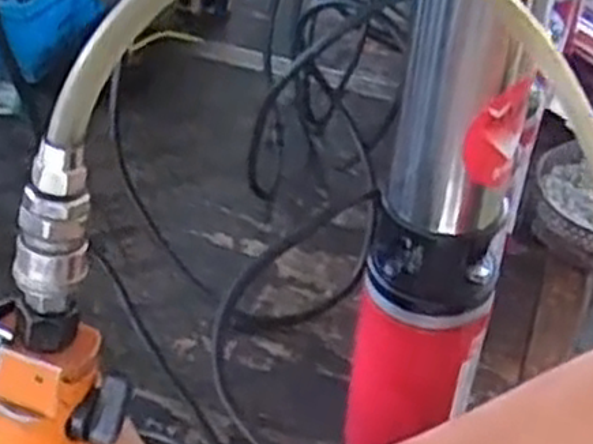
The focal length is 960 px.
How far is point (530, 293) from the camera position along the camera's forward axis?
0.817 meters

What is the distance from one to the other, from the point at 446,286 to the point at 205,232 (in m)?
0.344

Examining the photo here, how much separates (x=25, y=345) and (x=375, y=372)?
1.005 ft

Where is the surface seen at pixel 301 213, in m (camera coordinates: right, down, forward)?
(0.005, -0.008, 0.879)

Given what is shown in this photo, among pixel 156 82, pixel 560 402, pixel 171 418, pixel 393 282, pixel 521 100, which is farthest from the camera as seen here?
pixel 156 82

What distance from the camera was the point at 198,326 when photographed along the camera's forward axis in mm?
766

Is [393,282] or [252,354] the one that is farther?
[252,354]

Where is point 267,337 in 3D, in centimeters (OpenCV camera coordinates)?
(-2.3, 9.1, 75.6)

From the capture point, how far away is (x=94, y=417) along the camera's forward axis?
1.112 ft

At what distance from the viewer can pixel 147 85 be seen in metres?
0.981

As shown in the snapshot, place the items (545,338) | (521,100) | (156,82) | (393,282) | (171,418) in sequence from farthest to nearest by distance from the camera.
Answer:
(156,82) → (545,338) → (171,418) → (393,282) → (521,100)

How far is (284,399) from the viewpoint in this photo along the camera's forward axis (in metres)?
0.711

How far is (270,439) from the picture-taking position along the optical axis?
683 millimetres

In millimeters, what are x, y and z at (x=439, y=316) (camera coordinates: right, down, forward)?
(81, 54, 546)

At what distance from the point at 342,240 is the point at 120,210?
8.00 inches

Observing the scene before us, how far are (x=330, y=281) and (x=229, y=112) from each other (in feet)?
0.882

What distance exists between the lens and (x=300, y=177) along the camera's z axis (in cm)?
91.5

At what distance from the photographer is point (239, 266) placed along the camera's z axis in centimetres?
80.6

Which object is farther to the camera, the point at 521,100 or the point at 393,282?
the point at 393,282

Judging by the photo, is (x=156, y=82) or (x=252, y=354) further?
(x=156, y=82)

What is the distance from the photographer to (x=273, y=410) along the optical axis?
2.307 ft

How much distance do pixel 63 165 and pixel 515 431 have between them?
19.6 centimetres

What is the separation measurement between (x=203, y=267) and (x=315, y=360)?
0.125 meters
